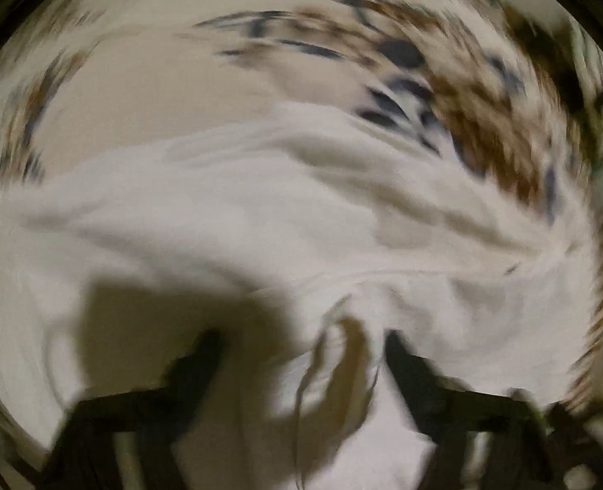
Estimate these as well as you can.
Input: From the camera, how far is the floral bedspread at (x=153, y=92) (meters)? Use a full sentence.
Output: The camera depth at the floral bedspread at (x=153, y=92) is 0.116 m.
Input: Next: the surface at (x=453, y=244) or the surface at (x=310, y=388), which is closer to the camera? Use a full sentence.
Output: Of the surface at (x=453, y=244) and the surface at (x=310, y=388), nearest the camera position is the surface at (x=310, y=388).
Input: Need depth of the surface at (x=380, y=259) from the camera. Measure in meters. Use a full sentence.
Output: In camera coordinates, the surface at (x=380, y=259) has a depth of 0.121 m.
Input: Calculate the distance from the surface at (x=129, y=377) to the floral bedspread at (x=153, y=92). Measure in meters. Use a full sentence.
Output: Measured in 3D, the distance from the surface at (x=129, y=377) to the floral bedspread at (x=153, y=92) is 0.159 m.
Input: Is the surface at (x=400, y=223) in front of the surface at (x=256, y=454), as seen from the camera? Return a boolean.
Output: false
Input: What's the straight distance from the surface at (x=453, y=244) over to the surface at (x=256, y=454) (meters)? Use a full sentence.
Output: The distance from the surface at (x=453, y=244) to the surface at (x=256, y=454) is 0.153 m.
